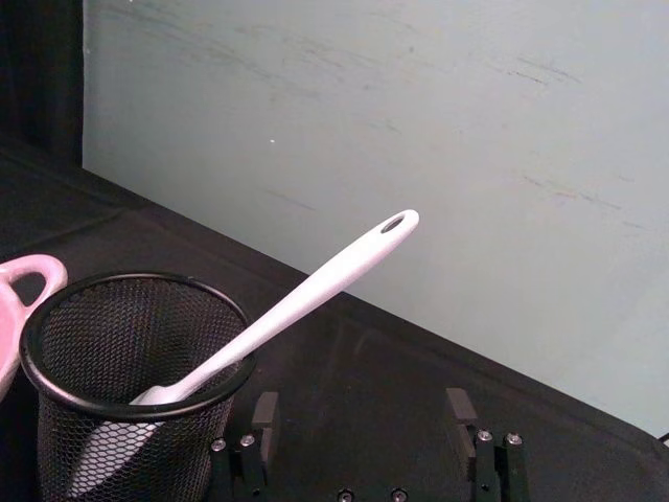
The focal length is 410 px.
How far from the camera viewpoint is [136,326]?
0.204 meters

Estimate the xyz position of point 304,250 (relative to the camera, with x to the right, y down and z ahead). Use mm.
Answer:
(-55, -2, 782)

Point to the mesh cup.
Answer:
(125, 367)

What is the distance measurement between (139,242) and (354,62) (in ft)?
1.420

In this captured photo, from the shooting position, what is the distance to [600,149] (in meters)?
0.575

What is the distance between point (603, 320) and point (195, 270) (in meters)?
0.634

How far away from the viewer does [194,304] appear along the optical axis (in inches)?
8.23

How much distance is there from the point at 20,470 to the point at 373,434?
0.215 metres

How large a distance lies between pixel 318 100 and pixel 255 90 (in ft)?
0.376

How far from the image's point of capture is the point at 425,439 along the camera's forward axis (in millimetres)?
311

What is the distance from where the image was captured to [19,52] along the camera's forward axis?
0.713 meters

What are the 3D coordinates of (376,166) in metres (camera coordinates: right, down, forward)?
(0.071, -0.141, 0.683)

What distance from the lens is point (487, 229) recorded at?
2.177 ft

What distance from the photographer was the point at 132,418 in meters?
0.135

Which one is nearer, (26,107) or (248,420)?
(248,420)

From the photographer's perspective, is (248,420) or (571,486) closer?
(248,420)

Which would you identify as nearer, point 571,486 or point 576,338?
point 571,486

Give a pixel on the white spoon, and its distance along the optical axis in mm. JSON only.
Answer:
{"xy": [314, 293], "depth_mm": 163}

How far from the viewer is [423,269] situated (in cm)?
72.3
